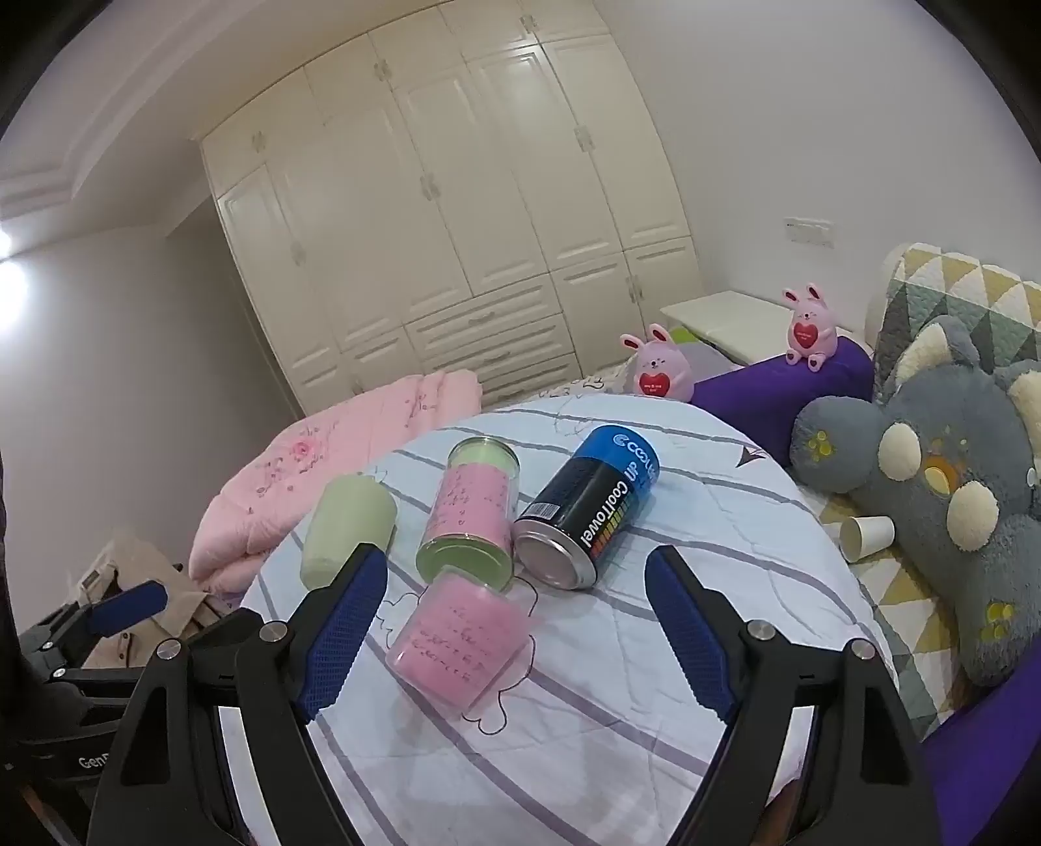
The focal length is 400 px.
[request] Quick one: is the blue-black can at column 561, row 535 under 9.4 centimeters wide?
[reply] yep
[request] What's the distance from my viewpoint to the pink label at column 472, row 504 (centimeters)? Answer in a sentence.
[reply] The distance between the lens and the pink label at column 472, row 504 is 27.6 centimeters.
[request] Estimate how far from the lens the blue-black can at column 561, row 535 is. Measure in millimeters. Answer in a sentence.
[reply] From the viewpoint of this photo, the blue-black can at column 561, row 535 is 229 millimeters away.
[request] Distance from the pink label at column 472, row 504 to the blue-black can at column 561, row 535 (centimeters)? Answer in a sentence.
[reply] As the crow flies, the blue-black can at column 561, row 535 to the pink label at column 472, row 504 is 7.5 centimeters.
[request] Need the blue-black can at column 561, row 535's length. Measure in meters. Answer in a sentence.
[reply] A ruler laid along the blue-black can at column 561, row 535 would read about 0.125 meters.
